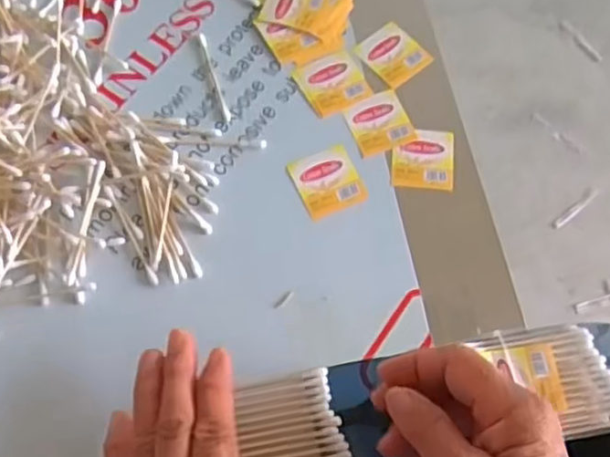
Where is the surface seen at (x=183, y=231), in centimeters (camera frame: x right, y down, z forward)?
(-7.4, 0.2, 42.0)

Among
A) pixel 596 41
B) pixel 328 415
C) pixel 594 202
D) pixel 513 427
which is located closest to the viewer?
pixel 513 427

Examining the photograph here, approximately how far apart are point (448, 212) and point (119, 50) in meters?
0.246

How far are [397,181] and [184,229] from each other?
137mm

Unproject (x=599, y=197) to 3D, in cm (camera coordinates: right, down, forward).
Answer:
(39.5, -4.2, 93.5)

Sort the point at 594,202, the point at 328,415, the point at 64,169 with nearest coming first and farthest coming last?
the point at 328,415, the point at 64,169, the point at 594,202

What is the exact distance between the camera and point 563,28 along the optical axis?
1.064m

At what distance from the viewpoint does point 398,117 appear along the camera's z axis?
0.461 m

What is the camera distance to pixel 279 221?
0.428m

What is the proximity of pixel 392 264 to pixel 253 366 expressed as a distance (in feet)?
0.340

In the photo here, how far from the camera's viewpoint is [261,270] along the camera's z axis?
0.415 metres

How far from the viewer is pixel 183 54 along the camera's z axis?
479 millimetres

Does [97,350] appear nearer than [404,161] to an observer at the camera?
Yes

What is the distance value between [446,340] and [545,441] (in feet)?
0.397

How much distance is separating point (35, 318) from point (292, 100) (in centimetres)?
21.2

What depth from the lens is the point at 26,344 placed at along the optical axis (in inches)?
15.48

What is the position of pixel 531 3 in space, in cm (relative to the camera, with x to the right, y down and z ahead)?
(35.1, -35.0, 109.0)

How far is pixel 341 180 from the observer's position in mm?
441

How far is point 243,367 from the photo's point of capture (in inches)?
15.16

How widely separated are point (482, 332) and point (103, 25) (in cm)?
32.5

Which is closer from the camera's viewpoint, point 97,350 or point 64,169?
point 97,350

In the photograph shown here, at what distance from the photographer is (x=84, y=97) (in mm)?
452

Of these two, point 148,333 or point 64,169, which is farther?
point 64,169
